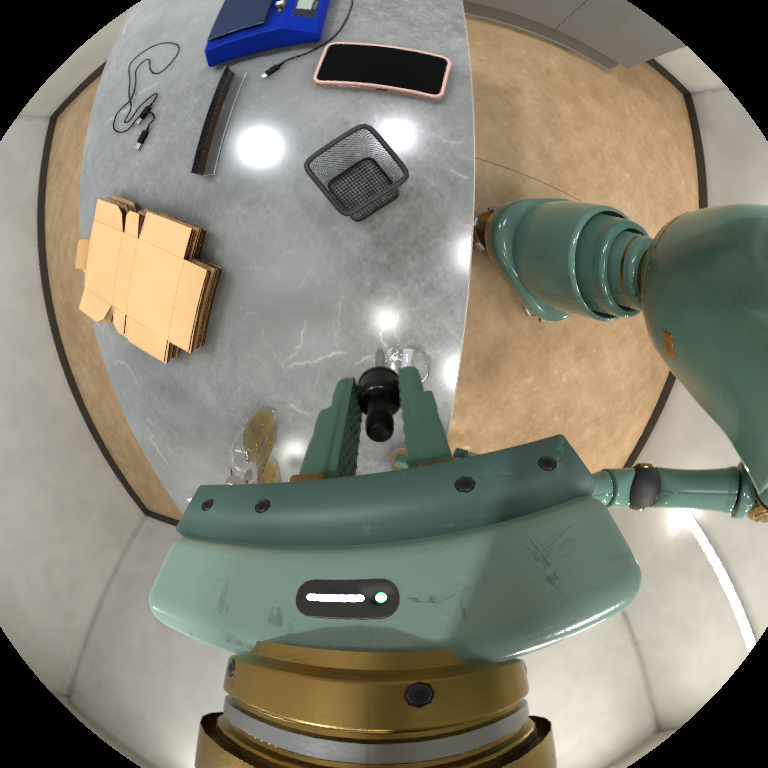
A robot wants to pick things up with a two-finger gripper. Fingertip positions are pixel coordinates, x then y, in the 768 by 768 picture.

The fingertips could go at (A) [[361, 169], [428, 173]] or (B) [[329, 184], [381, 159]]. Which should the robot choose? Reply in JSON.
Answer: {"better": "A", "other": "too_narrow"}

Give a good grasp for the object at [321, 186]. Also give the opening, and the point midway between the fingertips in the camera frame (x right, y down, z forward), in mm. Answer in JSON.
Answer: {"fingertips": [[319, 203], [399, 151]], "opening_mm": 90, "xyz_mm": [-23, -191, 200]}

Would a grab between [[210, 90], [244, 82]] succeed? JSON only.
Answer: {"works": false, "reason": "off_balance"}

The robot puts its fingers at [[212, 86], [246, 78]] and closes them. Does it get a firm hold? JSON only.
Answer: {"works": false, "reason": "off_balance"}

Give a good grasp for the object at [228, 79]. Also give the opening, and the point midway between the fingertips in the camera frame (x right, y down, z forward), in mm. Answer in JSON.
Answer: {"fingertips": [[198, 129], [236, 104]], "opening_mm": 62, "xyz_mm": [-214, -343, 181]}

